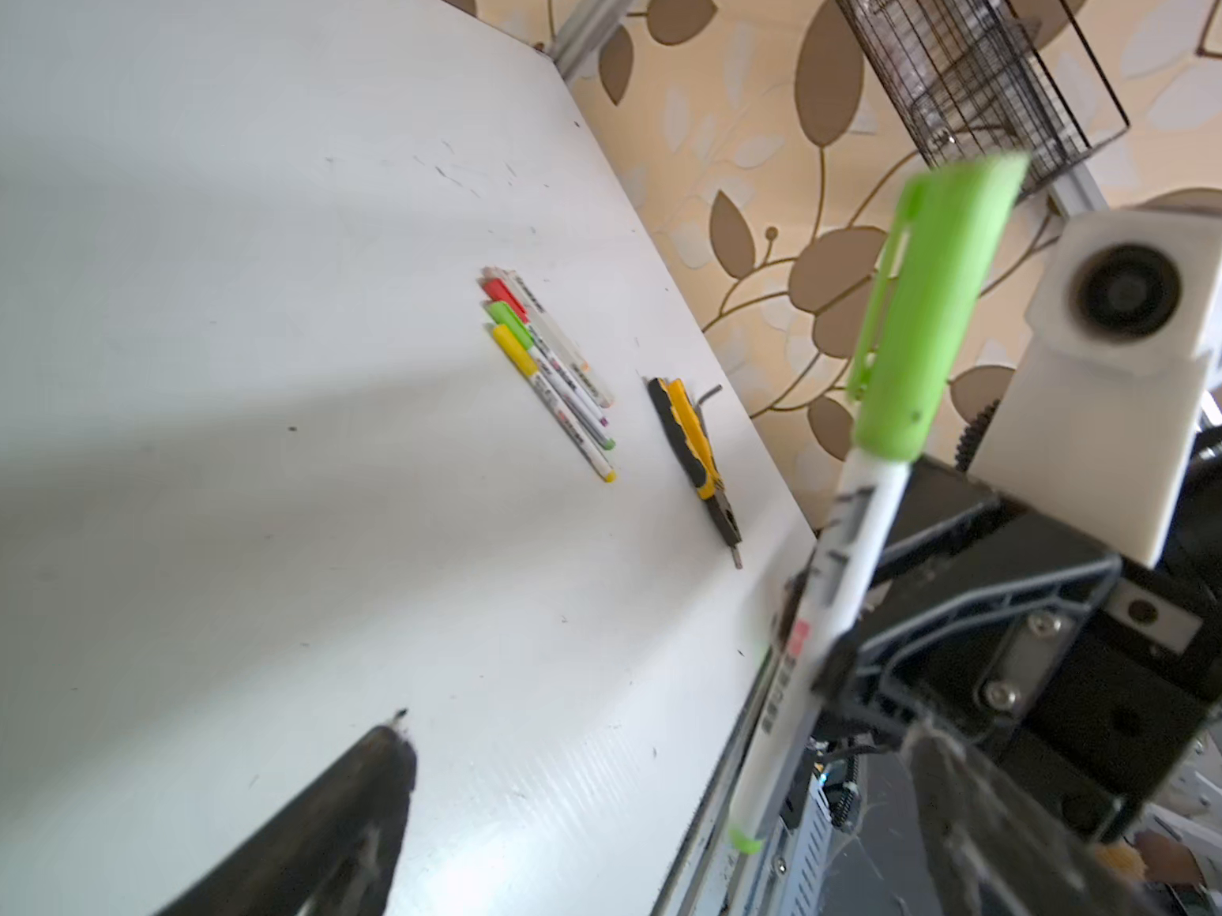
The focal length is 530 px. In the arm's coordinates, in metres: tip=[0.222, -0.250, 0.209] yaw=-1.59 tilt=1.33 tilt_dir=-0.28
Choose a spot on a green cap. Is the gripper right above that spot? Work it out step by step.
Green cap: pixel (957, 202)
Spot straight below the gripper: (265, 880)
Gap right in the picture ≈ -0.025 m (measured in the arm's xy plane; from this camera angle, the point appears right of the landing spot)
Gap up in the picture ≈ 0.046 m
Picture right, in the arm's axes = (cos(yaw), sin(yaw)) = (cos(-1.59), sin(-1.59)) = (-0.019, -1.000)
Picture up, in the arm's axes = (-sin(yaw), cos(yaw)) = (1.000, -0.019)
Move = gap right × picture right + gap up × picture up = -0.025 × (-0.019, -1.000) + 0.046 × (1.000, -0.019) = (0.046, 0.024) m
Target = tip + move = (0.222, -0.250) + (0.046, 0.024) = (0.268, -0.226) m
Distance to move = √(0.046² + 0.024²) = 0.052 m
Lined up (within 0.02 m)? 0.052 ≥ 0.02, so no
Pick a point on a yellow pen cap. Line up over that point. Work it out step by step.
Yellow pen cap: pixel (504, 336)
Spot straight below the gripper: (265, 880)
Gap right in the picture ≈ 0.014 m
Gap up in the picture ≈ 0.306 m
Picture right, in the arm's axes = (cos(yaw), sin(yaw)) = (cos(-1.59), sin(-1.59)) = (-0.019, -1.000)
Picture up, in the arm's axes = (-sin(yaw), cos(yaw)) = (1.000, -0.019)
Move = gap right × picture right + gap up × picture up = 0.014 × (-0.019, -1.000) + 0.306 × (1.000, -0.019) = (0.306, -0.020) m
Target = tip + move = (0.222, -0.250) + (0.306, -0.020) = (0.528, -0.270) m
Distance to move = √(0.306² + (-0.020)²) = 0.307 m
Lined up before the move (within 0.02 m)? 0.307 ≥ 0.02, so no
